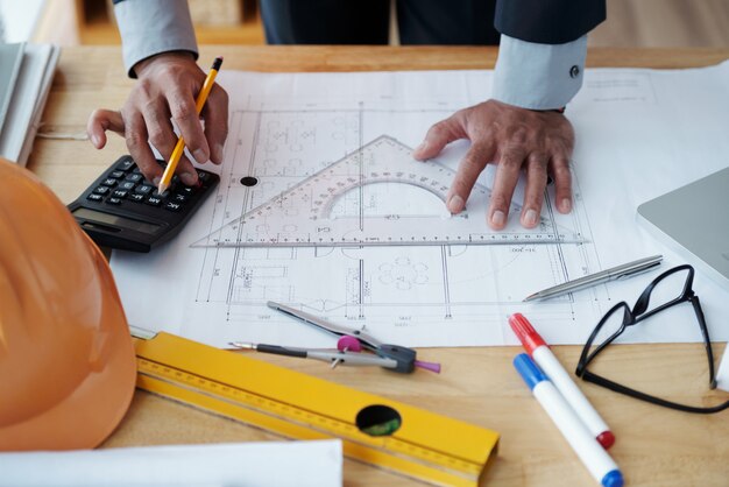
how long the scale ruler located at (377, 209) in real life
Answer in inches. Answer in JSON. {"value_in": 12.2}
